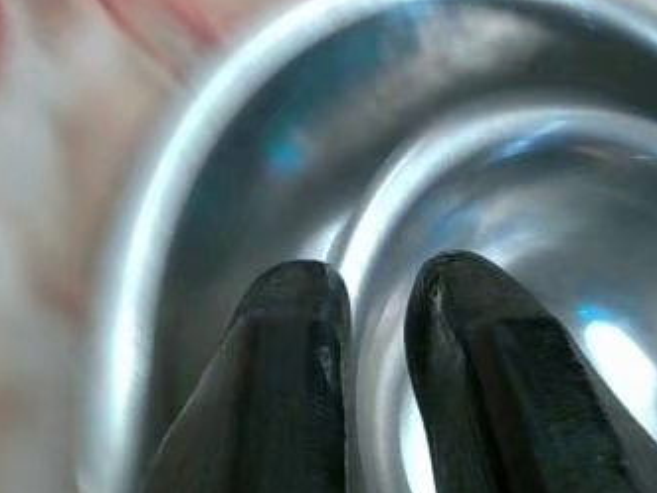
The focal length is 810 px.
<question>From the camera's point of view, is the point at (62, 335) or the point at (624, 329) farther away? Answer in a sentence.</question>
<answer>Out of the point at (624, 329) and the point at (62, 335), the one further from the camera is the point at (624, 329).</answer>
<question>What is the depth value of the point at (99, 32)? Tell me briefly.</question>
<answer>The point at (99, 32) is at a depth of 7 in.</answer>
<question>i need the depth for the point at (382, 113)
Answer in a sentence.</question>
<answer>Looking through the camera, the point at (382, 113) is about 6 in away.</answer>
<question>Tell me how far into the scene the point at (487, 250) sits, measured from the camera. Answer in a sentence.</question>
<answer>Seen from the camera, the point at (487, 250) lies at a depth of 6 in.</answer>
<question>Work out how far the point at (339, 127) is from the camera's viewpoint. Answer in a sentence.</question>
<answer>The range from the camera to the point at (339, 127) is 6 in.</answer>
<question>Report the depth value at the point at (291, 28). Answer in a sentence.</question>
<answer>Measured from the camera, the point at (291, 28) is 6 in away.</answer>
